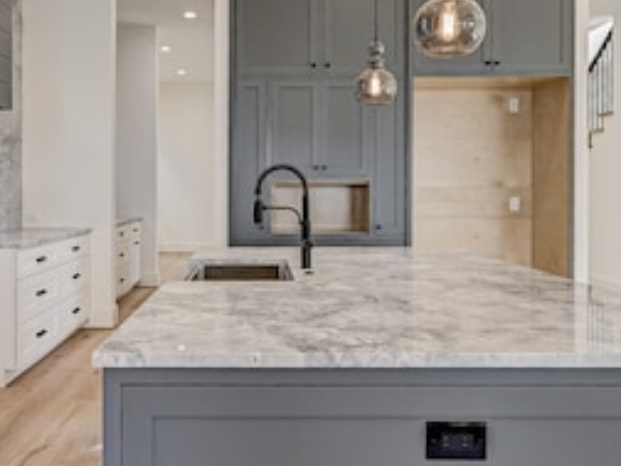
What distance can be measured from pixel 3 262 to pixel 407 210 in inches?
110

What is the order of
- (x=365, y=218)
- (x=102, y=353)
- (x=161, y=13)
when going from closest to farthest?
(x=102, y=353) < (x=365, y=218) < (x=161, y=13)

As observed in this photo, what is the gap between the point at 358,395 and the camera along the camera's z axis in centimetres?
135

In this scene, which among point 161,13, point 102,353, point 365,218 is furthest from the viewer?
point 161,13

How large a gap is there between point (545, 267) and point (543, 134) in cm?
103

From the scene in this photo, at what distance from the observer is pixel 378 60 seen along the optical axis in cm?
346

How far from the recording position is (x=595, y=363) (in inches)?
51.8

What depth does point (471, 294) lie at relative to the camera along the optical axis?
2.02 metres

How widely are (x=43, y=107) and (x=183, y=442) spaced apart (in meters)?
4.88

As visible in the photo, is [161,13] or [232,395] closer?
[232,395]

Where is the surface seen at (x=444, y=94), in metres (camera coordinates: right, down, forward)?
(1.05, -1.12, 5.55)

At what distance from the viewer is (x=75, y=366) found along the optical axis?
458 centimetres

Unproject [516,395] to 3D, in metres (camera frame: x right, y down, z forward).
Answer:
(0.39, 0.31, 1.37)

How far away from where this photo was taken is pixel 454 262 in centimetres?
290

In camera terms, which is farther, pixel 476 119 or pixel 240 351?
pixel 476 119

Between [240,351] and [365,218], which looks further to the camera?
[365,218]

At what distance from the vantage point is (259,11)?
4.92 m

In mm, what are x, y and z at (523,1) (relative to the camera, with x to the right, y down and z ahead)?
(1515, -1691, 5052)

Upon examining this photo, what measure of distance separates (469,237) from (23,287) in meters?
3.42

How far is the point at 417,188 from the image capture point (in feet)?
18.0

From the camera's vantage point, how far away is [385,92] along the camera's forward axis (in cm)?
343

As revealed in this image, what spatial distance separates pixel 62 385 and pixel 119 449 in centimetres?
309

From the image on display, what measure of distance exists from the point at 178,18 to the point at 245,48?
128 inches
